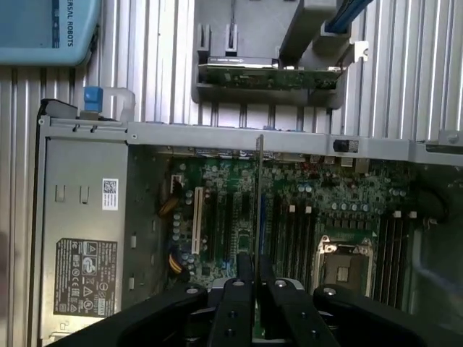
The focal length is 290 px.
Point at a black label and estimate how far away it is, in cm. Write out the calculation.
Location: (85, 262)
Opposite edges: (83, 315), (86, 240)
Size in the image = sqrt((86 - 83)^2 + (315 - 240)^2) = 75 px
Physical size: about 6.3 cm
Distance from the camera = focal length * physical size / size in the image = 290 * 6.3 / 75 = 24.4 cm
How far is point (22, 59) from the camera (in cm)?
35.2
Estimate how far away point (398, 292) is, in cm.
37.6
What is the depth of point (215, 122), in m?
0.393
